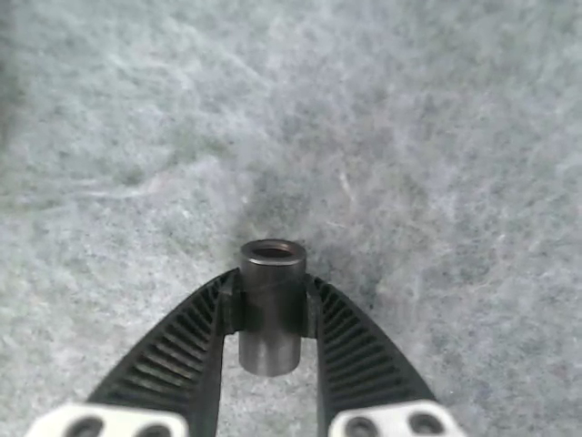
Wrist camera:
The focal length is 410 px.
the dark cylindrical metal sleeve at (274, 264) long side: 4 cm
depth of the dark cylindrical metal sleeve at (274, 264): 11 cm
